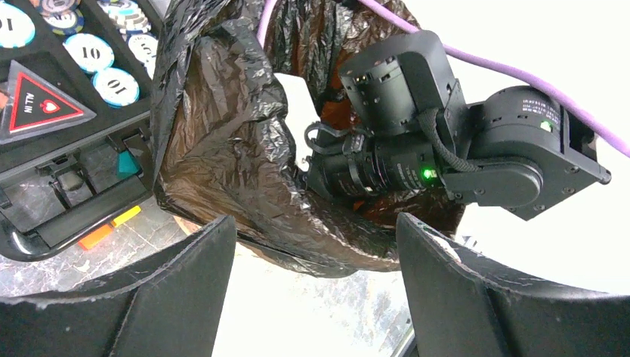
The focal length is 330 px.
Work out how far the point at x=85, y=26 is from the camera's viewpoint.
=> 0.33 m
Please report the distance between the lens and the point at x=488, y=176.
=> 0.20 m
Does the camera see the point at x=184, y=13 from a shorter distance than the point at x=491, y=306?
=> No
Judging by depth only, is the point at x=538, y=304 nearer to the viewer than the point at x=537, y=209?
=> Yes
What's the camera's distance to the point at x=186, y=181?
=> 0.22 m
